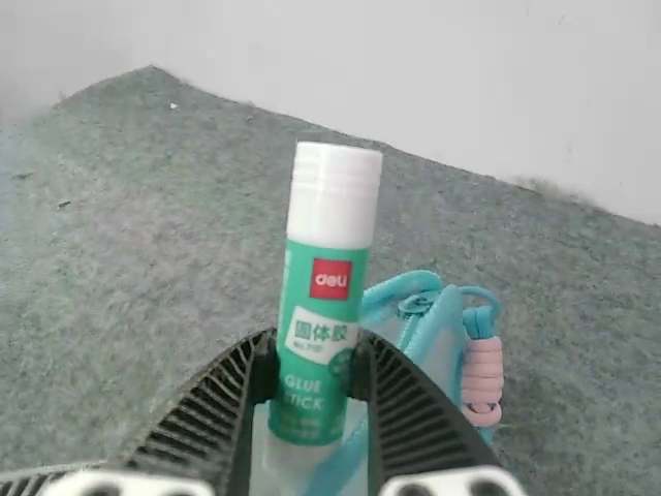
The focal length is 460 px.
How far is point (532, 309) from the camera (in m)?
0.422
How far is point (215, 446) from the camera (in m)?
0.089
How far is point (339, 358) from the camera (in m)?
0.124
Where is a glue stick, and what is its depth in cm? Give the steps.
Location: (336, 178)
Edge pixels: (300, 468), (340, 145)
Size in pixels = √((340 − 300)² + (468 − 145)²) = 325 px
Physical size ≈ 8.5 cm
Distance from the camera = focal length × physical size ÷ size in pixels = 460 × 8.5 ÷ 325 = 12.0 cm
